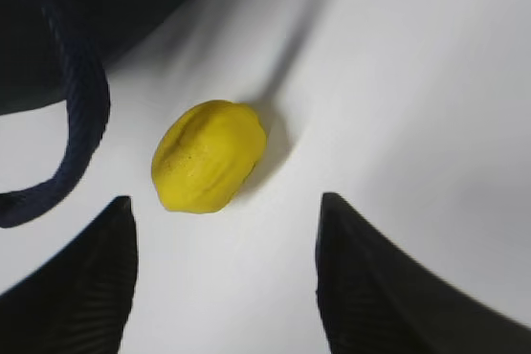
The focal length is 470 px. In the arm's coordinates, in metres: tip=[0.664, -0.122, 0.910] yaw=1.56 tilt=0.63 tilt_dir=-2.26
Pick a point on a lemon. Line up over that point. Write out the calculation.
Lemon: at (204, 159)
Where the gripper would land: (344, 167)
Offset right in the image ≈ -0.057 m
Offset up in the image ≈ 0.005 m
Image right, in the arm's axes = (cos(yaw), sin(yaw)) = (cos(1.56), sin(1.56)) = (0.011, 1.000)
Image up, in the arm's axes = (-sin(yaw), cos(yaw)) = (-1.000, 0.011)
Move = offset right * image right + offset up * image up = -0.057 * (0.011, 1.000) + 0.005 * (-1.000, 0.011) = (-0.006, -0.057) m
New position = tip + move = (0.664, -0.122) + (-0.006, -0.057) = (0.658, -0.179) m
Distance to move = sqrt((-0.006)^2 + (-0.057)^2) = 0.057 m
Already lined up (within 0.02 m)? 0.057 >= 0.02, so no
